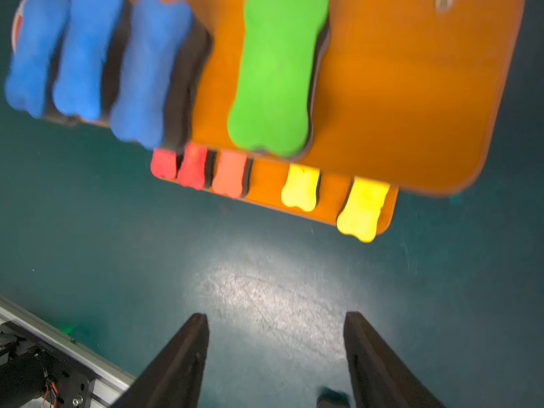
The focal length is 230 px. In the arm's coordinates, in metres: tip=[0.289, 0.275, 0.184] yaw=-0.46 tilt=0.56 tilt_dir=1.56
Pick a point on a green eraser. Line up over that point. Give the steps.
Green eraser: pixel (287, 27)
Where the gripper would land: (311, 253)
Offset right in the image ≈ 0.002 m
Offset up in the image ≈ 0.123 m
Image right, in the arm's axes = (cos(yaw), sin(yaw)) = (cos(-0.46), sin(-0.46)) = (0.896, -0.444)
Image up, in the arm's axes = (-sin(yaw), cos(yaw)) = (0.444, 0.896)
Move = offset right × image right + offset up × image up = 0.002 × (0.896, -0.444) + 0.123 × (0.444, 0.896) = (0.056, 0.109) m
Goal = tip + move = (0.289, 0.275) + (0.056, 0.109) = (0.345, 0.384) m
Distance to move = √(0.056² + 0.109²) = 0.123 m
Lined up to begin with (within 0.02 m)? 0.123 ≥ 0.02, so no
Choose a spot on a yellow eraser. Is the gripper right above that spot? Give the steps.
Yellow eraser: pixel (357, 220)
Where the gripper would land: (311, 253)
Offset right in the image ≈ 0.046 m
Offset up in the image ≈ 0.038 m
Image right, in the arm's axes = (cos(yaw), sin(yaw)) = (cos(-0.46), sin(-0.46)) = (0.896, -0.444)
Image up, in the arm's axes = (-sin(yaw), cos(yaw)) = (0.444, 0.896)
Move = offset right × image right + offset up × image up = 0.046 × (0.896, -0.444) + 0.038 × (0.444, 0.896) = (0.058, 0.014) m
Goal = tip + move = (0.289, 0.275) + (0.058, 0.014) = (0.347, 0.289) m
Distance to move = √(0.058² + 0.014²) = 0.060 m
Lined up (within 0.02 m)? 0.060 ≥ 0.02, so no
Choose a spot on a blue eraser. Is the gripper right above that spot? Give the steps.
Blue eraser: pixel (162, 23)
Where the gripper would land: (311, 253)
Offset right in the image ≈ -0.062 m
Offset up in the image ≈ 0.134 m
Image right, in the arm's axes = (cos(yaw), sin(yaw)) = (cos(-0.46), sin(-0.46)) = (0.896, -0.444)
Image up, in the arm's axes = (-sin(yaw), cos(yaw)) = (0.444, 0.896)
Move = offset right × image right + offset up × image up = -0.062 × (0.896, -0.444) + 0.134 × (0.444, 0.896) = (0.004, 0.148) m
Goal = tip + move = (0.289, 0.275) + (0.004, 0.148) = (0.293, 0.423) m
Distance to move = √(0.004² + 0.148²) = 0.148 m
Lined up (within 0.02 m)? 0.148 ≥ 0.02, so no
